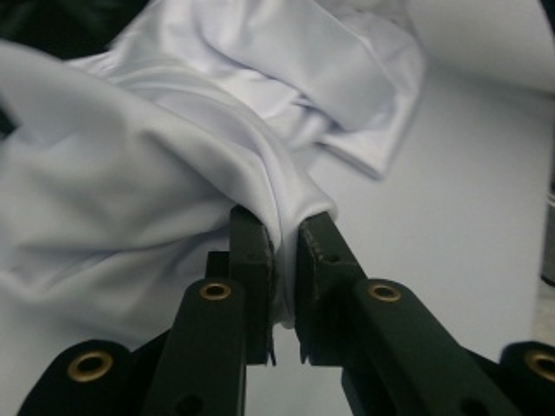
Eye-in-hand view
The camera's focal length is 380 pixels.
**How far into the scene is the white cloth at <136, 174>, counting from the camera (millimeters)? Number only.**
108

**Tell me the distance from the viewpoint to the surface at <238, 193>. I need it in millimeters. Number only.**
96

